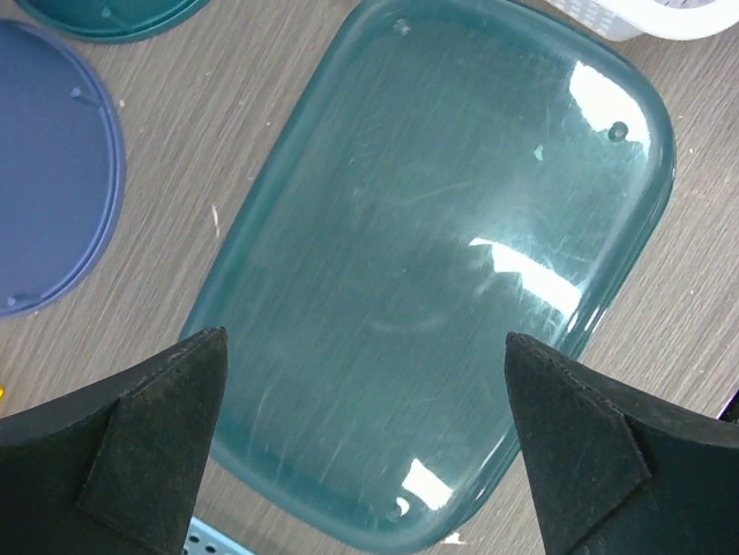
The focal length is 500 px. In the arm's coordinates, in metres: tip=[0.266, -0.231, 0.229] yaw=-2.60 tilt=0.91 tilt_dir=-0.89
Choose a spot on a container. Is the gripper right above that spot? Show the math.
Container: at (456, 202)
Spot straight below the gripper: (407, 320)
Offset right in the image ≈ 0.027 m
Offset up in the image ≈ 0.063 m
Image right, in the arm's axes = (cos(yaw), sin(yaw)) = (cos(-2.60), sin(-2.60)) = (-0.857, -0.516)
Image up, in the arm's axes = (-sin(yaw), cos(yaw)) = (0.516, -0.857)
Move = offset right × image right + offset up × image up = 0.027 × (-0.857, -0.516) + 0.063 × (0.516, -0.857) = (0.009, -0.068) m
Target = tip + move = (0.266, -0.231) + (0.009, -0.068) = (0.275, -0.299) m
Distance to move = √(0.009² + (-0.068)²) = 0.069 m
Lined up (within 0.02 m)? 0.069 ≥ 0.02, so no
